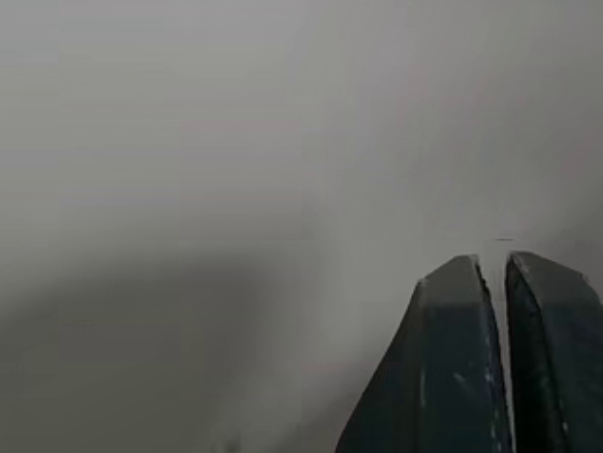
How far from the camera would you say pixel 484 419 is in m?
0.06

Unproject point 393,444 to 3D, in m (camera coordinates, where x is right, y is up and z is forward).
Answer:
(0.008, -0.019, 0.066)

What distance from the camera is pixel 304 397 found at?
0.12m

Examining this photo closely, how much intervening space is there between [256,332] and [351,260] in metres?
0.02

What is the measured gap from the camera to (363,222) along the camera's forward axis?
0.13 meters

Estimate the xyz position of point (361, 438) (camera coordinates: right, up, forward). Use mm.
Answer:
(6, -19, 68)

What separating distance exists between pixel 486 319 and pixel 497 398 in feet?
0.04

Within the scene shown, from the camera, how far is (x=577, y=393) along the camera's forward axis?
0.208 feet

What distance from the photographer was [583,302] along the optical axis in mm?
75

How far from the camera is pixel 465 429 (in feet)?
0.21

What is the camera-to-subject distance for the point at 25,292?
11.7 centimetres

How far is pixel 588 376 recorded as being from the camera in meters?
0.07

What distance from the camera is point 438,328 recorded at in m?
0.07

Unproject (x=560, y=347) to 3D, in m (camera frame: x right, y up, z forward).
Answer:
(0.025, -0.012, 0.068)

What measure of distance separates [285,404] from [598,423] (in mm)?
62
